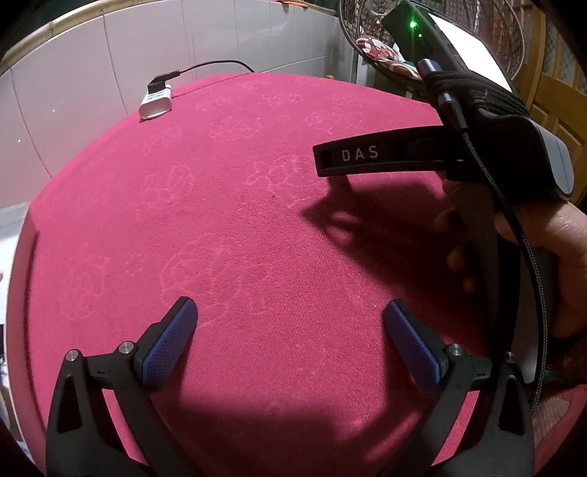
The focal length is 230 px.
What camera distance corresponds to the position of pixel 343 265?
12.8 centimetres

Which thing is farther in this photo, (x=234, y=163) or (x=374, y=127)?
(x=374, y=127)

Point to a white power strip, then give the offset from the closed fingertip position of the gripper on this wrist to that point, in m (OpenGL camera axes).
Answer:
(156,103), offset (-0.212, 0.252, -0.133)

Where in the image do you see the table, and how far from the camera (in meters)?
(228,239), 0.140 meters

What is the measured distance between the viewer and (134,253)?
13.2 cm

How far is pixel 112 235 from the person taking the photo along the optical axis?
141mm

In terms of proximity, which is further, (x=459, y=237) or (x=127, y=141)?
(x=127, y=141)

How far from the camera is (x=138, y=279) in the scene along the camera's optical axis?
12.1 cm

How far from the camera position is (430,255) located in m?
0.130

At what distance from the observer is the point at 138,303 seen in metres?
0.111

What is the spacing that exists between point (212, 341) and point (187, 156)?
17.7 centimetres

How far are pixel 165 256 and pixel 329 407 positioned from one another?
129mm

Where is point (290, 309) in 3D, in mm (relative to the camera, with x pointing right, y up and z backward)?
(0, -36, -113)

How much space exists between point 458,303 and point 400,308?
0.175ft

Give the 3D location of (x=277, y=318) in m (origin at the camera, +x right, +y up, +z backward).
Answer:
(-0.006, -0.040, -0.111)

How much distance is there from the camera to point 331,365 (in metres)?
0.096

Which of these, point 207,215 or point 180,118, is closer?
point 207,215

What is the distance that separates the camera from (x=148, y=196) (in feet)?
0.542

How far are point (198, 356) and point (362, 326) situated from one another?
86 millimetres
